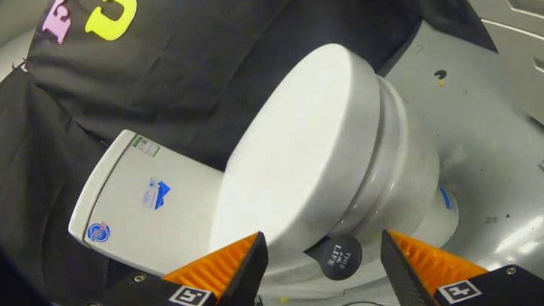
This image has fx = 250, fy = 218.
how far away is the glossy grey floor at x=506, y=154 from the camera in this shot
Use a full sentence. The camera sees the glossy grey floor at x=506, y=154 at a depth of 13.9 inches.
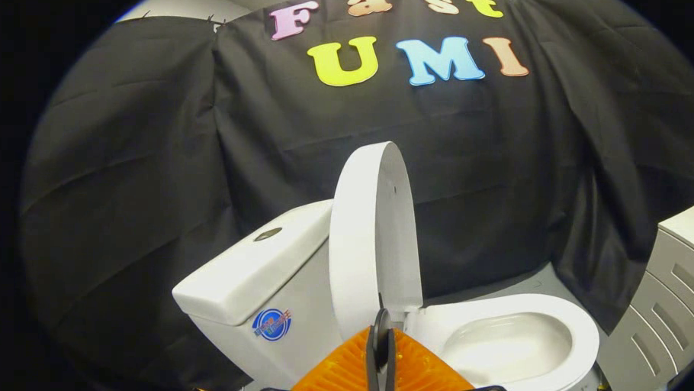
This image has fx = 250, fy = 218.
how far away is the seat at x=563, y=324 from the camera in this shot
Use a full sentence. The camera sees the seat at x=563, y=324 at a depth of 10.9 inches.
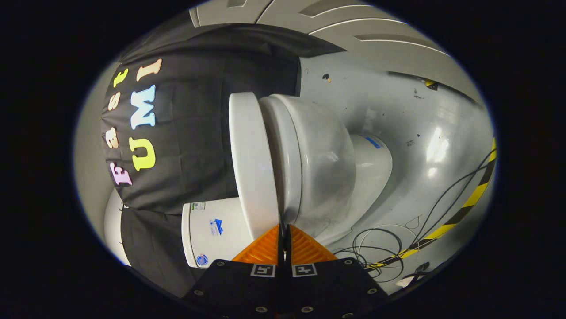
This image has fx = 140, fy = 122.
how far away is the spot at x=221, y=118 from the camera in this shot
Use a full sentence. The camera sees the spot at x=221, y=118 at a depth of 34.2 inches.
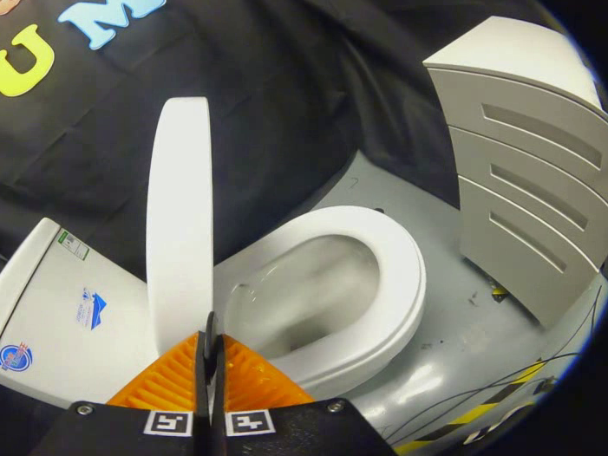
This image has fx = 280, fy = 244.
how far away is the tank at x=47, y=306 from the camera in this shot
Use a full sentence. The camera sees the tank at x=47, y=306 at a depth of 10.5 inches.
